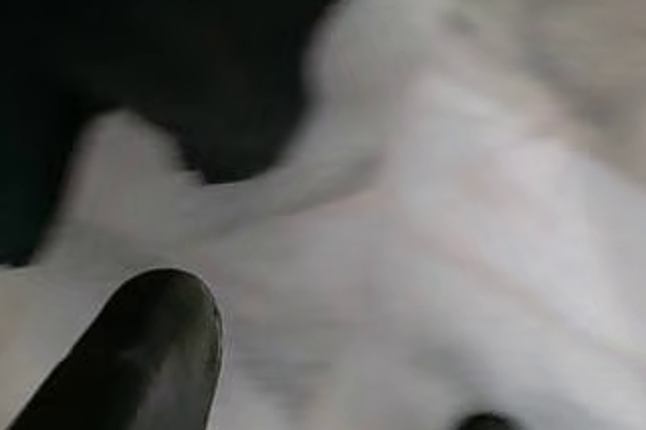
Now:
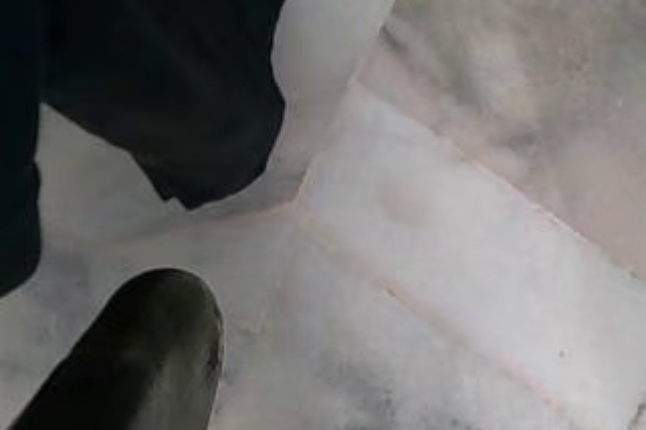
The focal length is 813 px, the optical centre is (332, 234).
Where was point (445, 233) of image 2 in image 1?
[528, 209]
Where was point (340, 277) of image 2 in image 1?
[425, 261]
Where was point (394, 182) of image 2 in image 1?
[473, 162]
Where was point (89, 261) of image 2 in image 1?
[171, 263]
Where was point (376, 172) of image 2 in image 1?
[454, 154]
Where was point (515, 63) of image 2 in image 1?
[586, 35]
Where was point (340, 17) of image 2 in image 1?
[405, 2]
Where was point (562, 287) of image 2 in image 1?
out of view
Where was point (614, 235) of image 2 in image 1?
out of view
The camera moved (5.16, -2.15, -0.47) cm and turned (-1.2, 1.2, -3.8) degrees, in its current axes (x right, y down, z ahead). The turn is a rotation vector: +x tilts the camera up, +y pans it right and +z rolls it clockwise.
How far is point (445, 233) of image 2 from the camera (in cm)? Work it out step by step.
Same point in image 1: (528, 209)
Lens distortion: small
With the camera's turn undone = (528, 209) rotated by (1.2, -1.2, 3.8) degrees = (512, 205)
Disparity in x = 512 − 445 = 67 px
Pixels from centre = 512 − 332 = 180 px
Depth = (focal length × move right − pixels from centre × move ahead) / disparity = (813 × 5.16 − 180 × (-0.47)) / 67 = (4195.08 − (-84.6)) / 67 = 4279.68 / 67 = 63.9 cm
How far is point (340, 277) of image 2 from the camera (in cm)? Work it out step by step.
Same point in image 1: (425, 261)
Lens distortion: small
With the camera's turn undone = (425, 261) rotated by (1.2, -1.2, 3.8) degrees = (406, 249)
Disparity in x = 406 − 340 = 66 px
Pixels from centre = 406 − 332 = 74 px
Depth = (focal length × move right − pixels from centre × move ahead) / disparity = (813 × 5.16 − 74 × (-0.47)) / 66 = (4195.08 − (-34.78)) / 66 = 4229.86 / 66 = 64.1 cm
